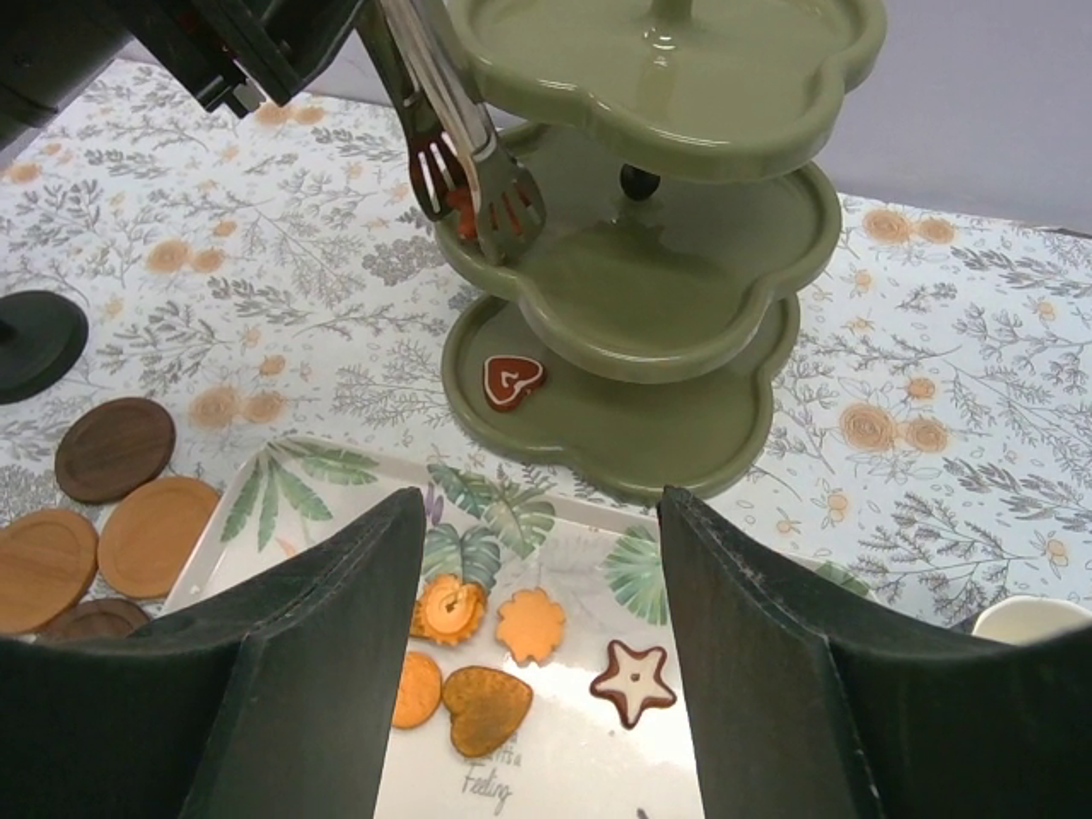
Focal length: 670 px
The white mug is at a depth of 313mm.
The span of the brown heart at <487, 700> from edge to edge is 48mm.
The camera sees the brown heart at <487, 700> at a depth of 391mm.
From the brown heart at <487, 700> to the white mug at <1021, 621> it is 279mm.
